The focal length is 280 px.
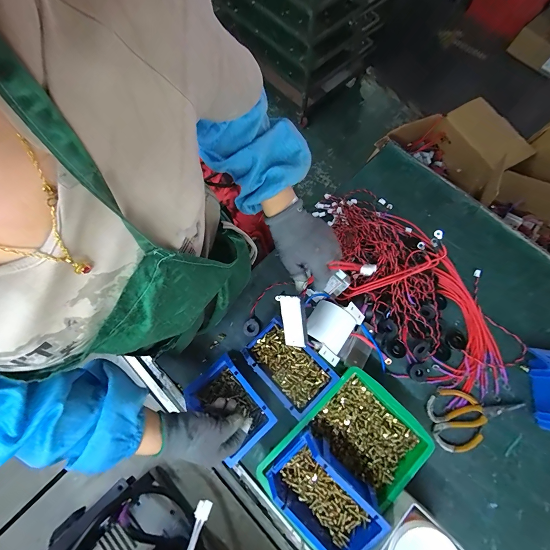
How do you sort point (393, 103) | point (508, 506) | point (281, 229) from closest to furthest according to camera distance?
point (281, 229) < point (508, 506) < point (393, 103)

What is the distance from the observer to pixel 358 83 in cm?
178.5

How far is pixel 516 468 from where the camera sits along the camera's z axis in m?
0.51

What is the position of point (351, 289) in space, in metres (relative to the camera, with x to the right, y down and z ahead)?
(0.154, 0.029, 0.567)

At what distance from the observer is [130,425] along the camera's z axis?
0.34 meters

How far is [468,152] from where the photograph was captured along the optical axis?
1.33 metres

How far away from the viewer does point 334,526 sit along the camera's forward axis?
17.21 inches

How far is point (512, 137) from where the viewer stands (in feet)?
4.32

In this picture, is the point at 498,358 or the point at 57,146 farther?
the point at 498,358

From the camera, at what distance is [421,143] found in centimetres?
147.2

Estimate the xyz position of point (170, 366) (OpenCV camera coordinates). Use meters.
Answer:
(-0.212, 0.184, 0.572)

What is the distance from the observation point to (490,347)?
57.4 centimetres

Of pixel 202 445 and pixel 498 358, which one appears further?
pixel 498 358

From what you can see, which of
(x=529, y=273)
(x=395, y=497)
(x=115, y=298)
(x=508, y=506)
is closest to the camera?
(x=115, y=298)

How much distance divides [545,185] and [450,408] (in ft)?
3.60

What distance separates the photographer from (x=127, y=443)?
339 mm

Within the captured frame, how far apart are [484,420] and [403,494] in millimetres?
223

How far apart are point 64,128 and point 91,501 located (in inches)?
24.89

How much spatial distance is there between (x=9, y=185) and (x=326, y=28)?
1.55 metres

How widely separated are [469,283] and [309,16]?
4.202 feet

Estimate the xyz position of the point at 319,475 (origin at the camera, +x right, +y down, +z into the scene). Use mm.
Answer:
(72, 323, 455)

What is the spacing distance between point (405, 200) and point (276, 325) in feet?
1.55
